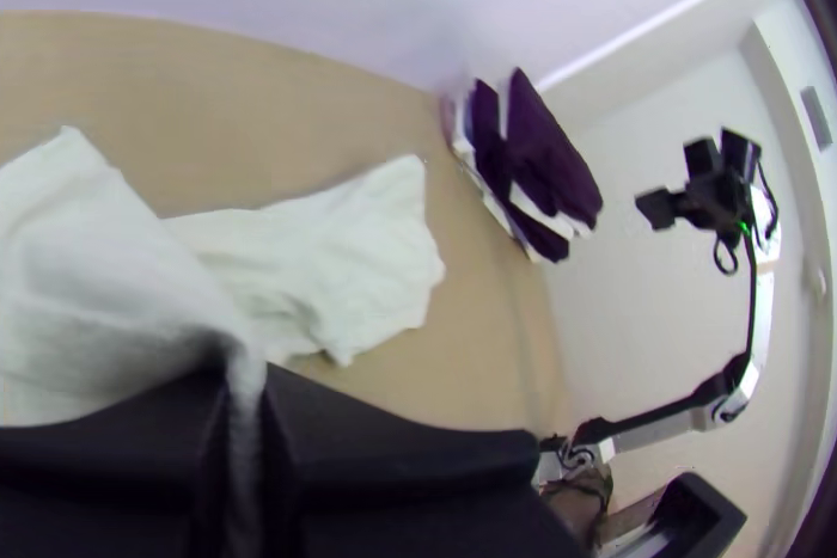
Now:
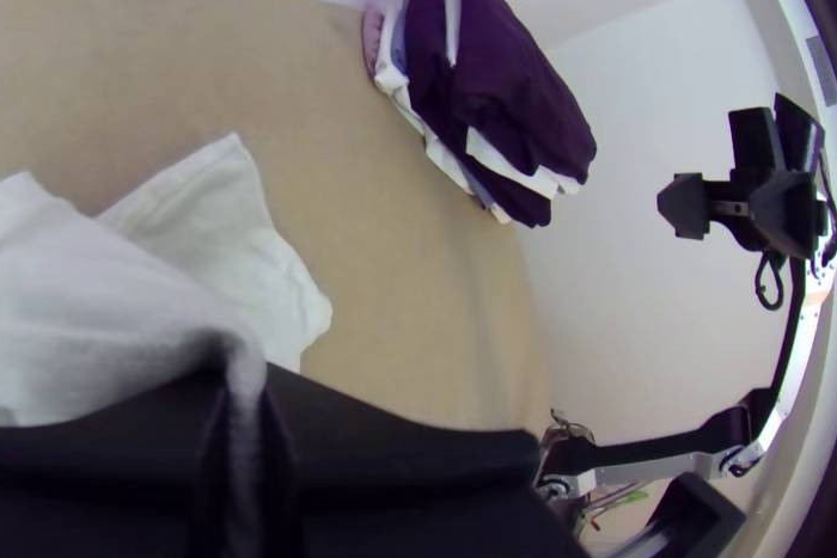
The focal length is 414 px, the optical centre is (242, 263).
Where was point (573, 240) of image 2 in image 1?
[593, 306]
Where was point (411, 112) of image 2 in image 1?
[475, 172]
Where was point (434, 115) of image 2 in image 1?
[489, 172]
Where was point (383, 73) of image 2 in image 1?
[457, 142]
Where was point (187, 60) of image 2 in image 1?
[355, 116]
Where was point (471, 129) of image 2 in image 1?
[513, 182]
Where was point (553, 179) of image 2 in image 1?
[569, 223]
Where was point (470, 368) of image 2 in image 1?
[513, 355]
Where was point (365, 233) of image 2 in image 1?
[449, 241]
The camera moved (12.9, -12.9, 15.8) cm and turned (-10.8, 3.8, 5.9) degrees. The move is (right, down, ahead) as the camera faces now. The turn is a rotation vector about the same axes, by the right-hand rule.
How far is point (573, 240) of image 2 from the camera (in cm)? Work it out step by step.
Same point in image 1: (593, 306)
Lens distortion: too large to triangulate
Estimated depth ≈ 120.4 cm
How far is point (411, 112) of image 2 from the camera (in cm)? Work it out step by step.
Same point in image 1: (475, 172)
Lens distortion: too large to triangulate
Estimated depth ≈ 42.9 cm
